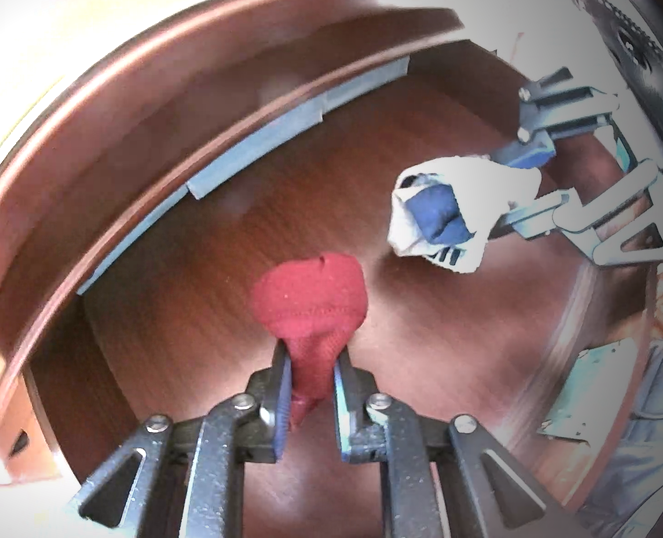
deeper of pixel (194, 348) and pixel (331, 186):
pixel (331, 186)
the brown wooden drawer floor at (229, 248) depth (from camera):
7 in
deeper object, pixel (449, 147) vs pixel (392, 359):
pixel (449, 147)
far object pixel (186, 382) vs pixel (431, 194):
pixel (186, 382)
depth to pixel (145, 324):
6 in
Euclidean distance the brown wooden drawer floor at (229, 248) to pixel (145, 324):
3 in
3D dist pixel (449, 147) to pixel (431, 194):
5 in
